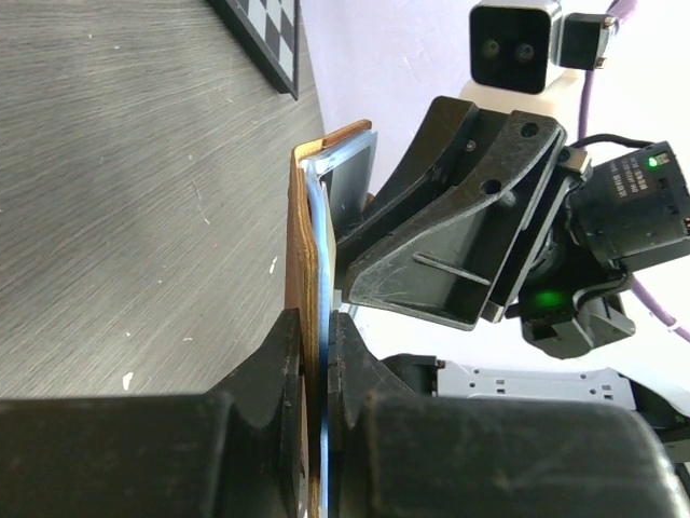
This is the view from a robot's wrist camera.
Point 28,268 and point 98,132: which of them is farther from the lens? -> Point 98,132.
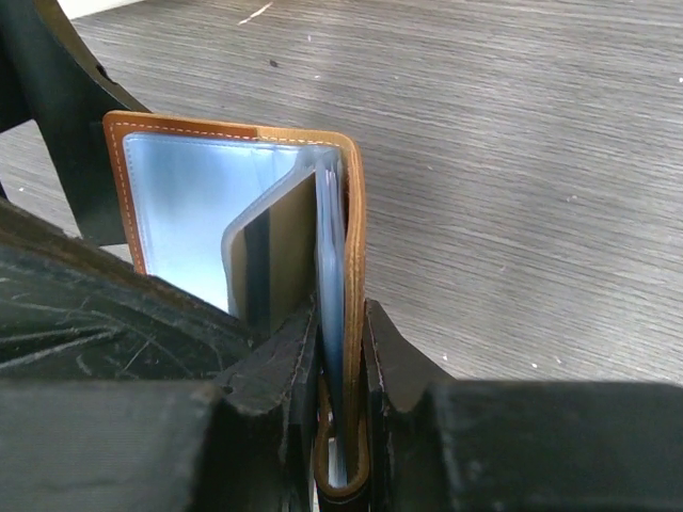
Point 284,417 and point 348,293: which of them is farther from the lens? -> Point 348,293.
